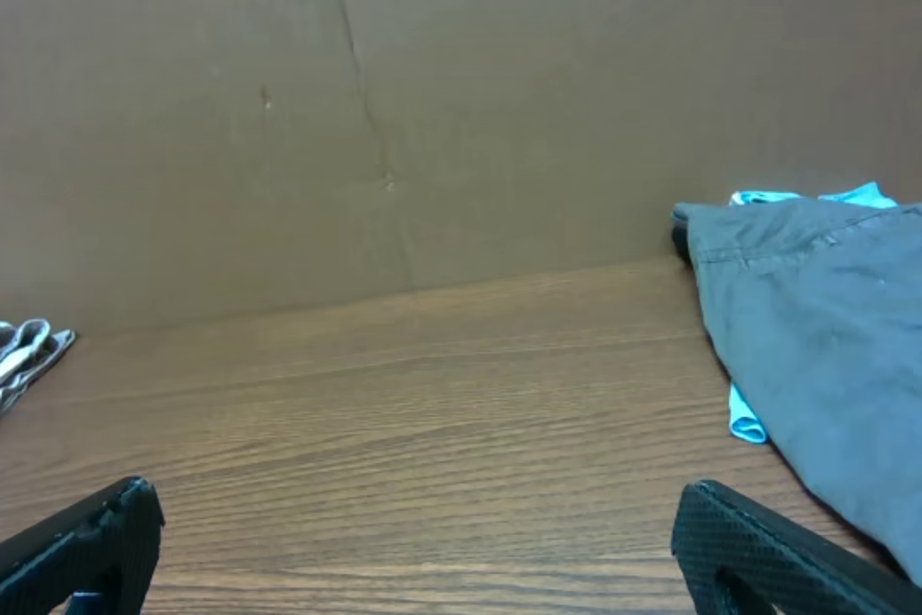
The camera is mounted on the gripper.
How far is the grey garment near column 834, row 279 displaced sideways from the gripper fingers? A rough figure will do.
right by 30 centimetres

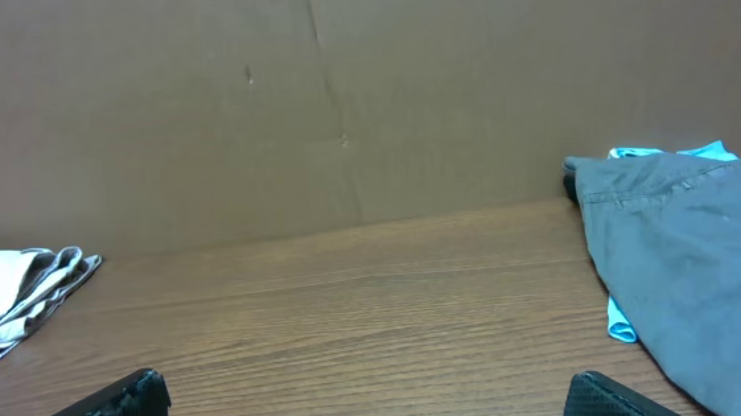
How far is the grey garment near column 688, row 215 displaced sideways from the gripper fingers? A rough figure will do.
right by 30 centimetres

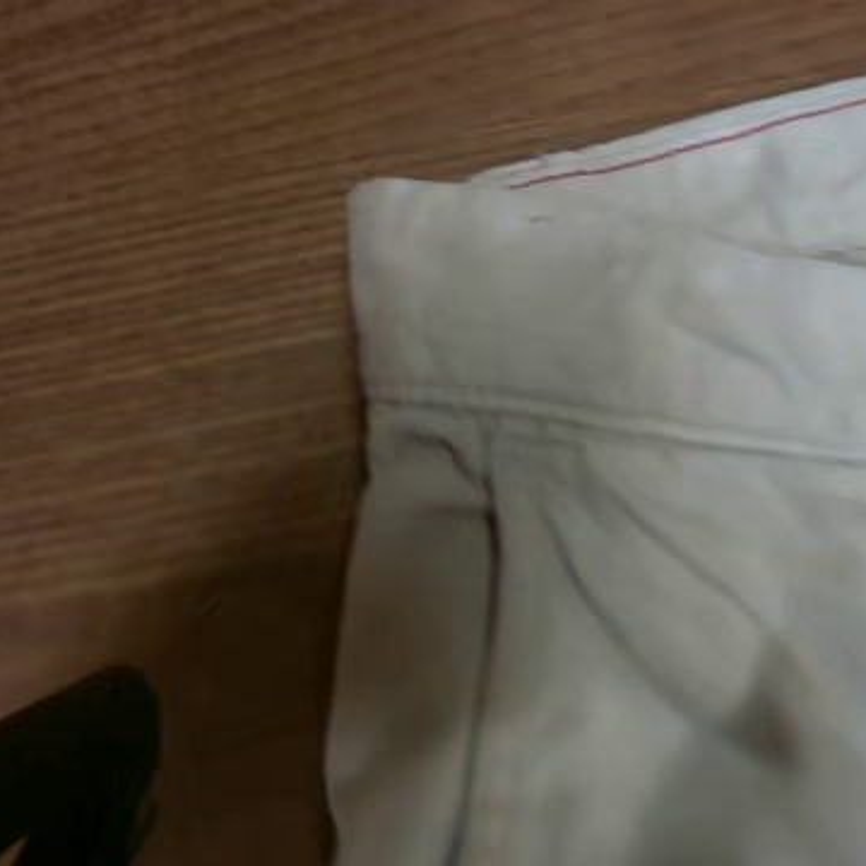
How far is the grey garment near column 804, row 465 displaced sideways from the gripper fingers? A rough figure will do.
right by 6 centimetres

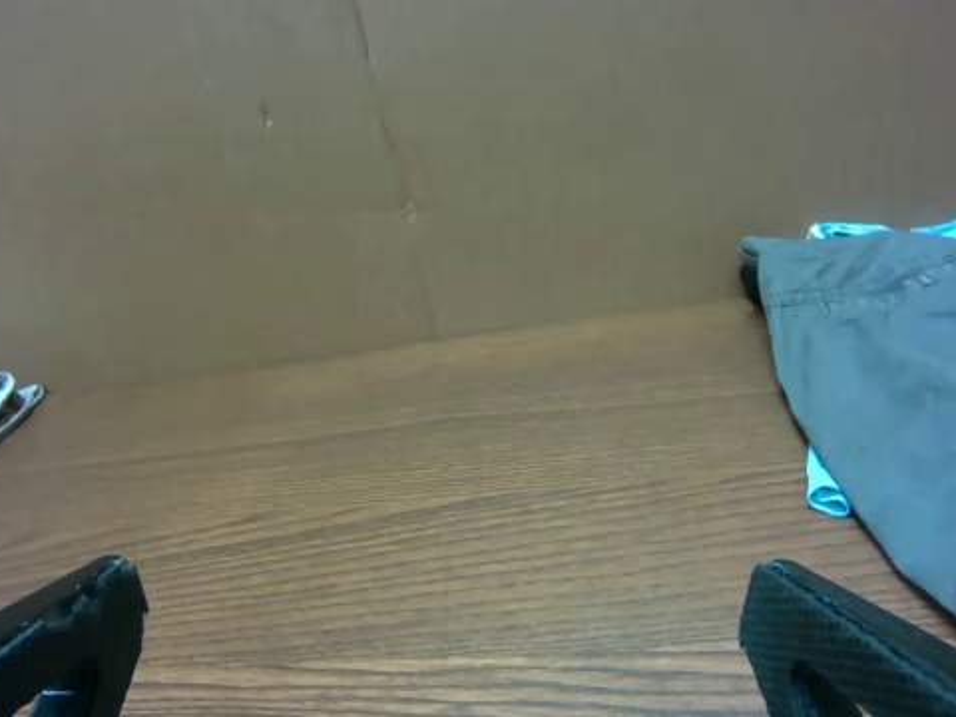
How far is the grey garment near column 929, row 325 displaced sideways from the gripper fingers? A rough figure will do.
right by 30 centimetres

